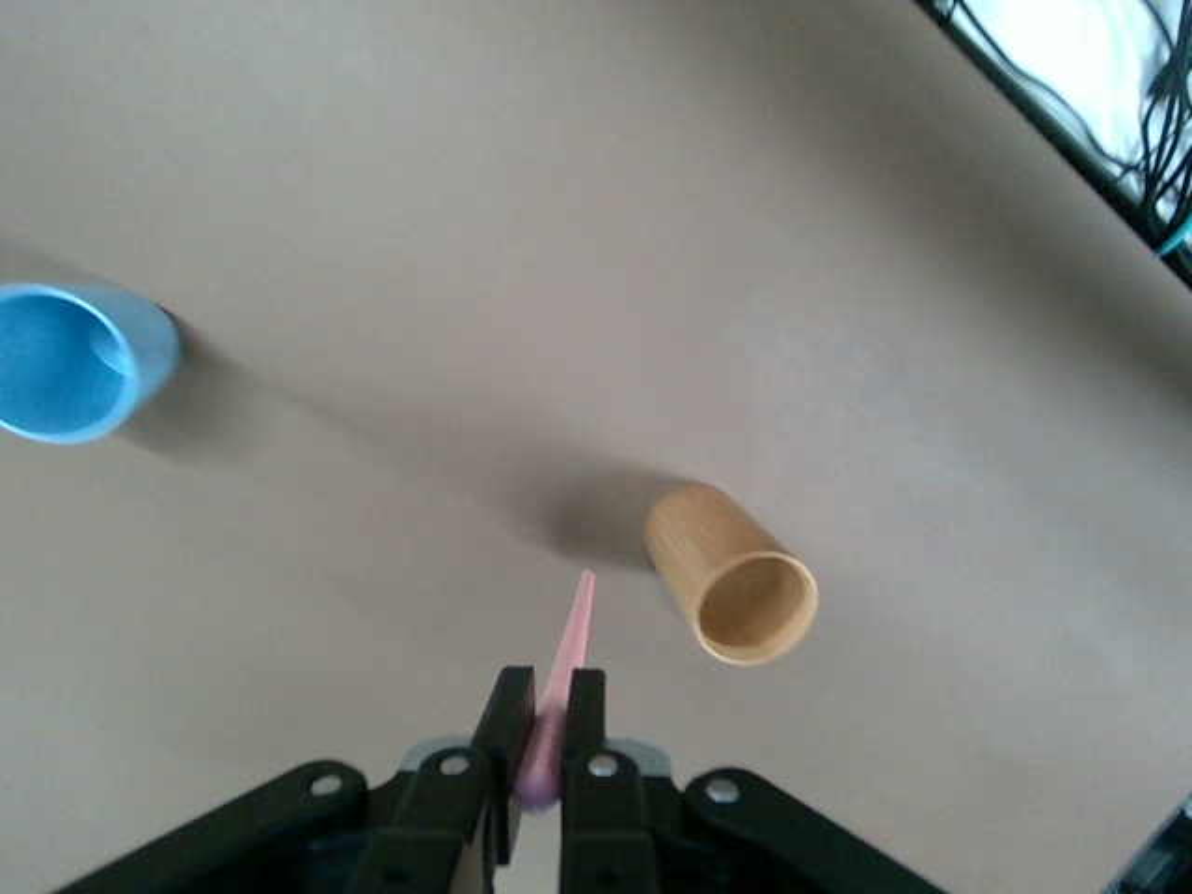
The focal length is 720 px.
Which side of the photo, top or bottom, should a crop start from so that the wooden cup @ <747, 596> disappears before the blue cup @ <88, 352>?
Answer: Bottom.
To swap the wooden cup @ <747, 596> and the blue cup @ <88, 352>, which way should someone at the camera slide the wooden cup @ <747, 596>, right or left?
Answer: Left.
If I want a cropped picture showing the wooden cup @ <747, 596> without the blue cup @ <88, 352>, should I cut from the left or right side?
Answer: Left.
